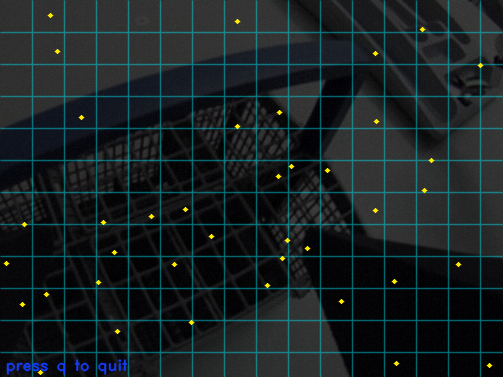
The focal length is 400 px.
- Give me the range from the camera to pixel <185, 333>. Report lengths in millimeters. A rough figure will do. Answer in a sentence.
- The depth is 197 millimeters.
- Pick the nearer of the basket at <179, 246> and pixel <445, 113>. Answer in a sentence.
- The basket at <179, 246> is nearer the lens.
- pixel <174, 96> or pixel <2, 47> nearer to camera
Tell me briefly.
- Closer: pixel <174, 96>
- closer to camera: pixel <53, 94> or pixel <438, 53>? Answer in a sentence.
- Pixel <53, 94> is in front.
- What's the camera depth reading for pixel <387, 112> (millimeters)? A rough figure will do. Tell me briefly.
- About 492 millimeters from the camera.
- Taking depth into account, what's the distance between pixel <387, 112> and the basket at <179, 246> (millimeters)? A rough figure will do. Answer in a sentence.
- My estimate is 374 millimeters.
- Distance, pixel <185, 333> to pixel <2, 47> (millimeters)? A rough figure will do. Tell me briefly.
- Estimated: 394 millimeters.
